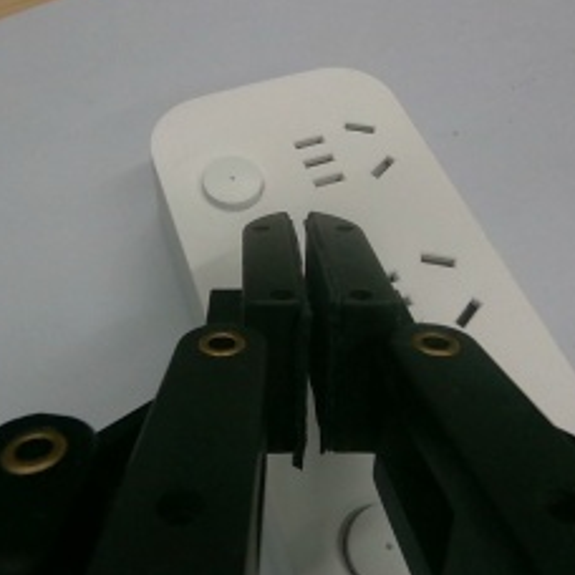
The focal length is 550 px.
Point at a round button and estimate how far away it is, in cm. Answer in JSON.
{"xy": [230, 180], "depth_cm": 13.0}
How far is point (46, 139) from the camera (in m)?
0.18
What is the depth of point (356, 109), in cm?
14.4
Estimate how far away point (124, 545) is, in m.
0.05
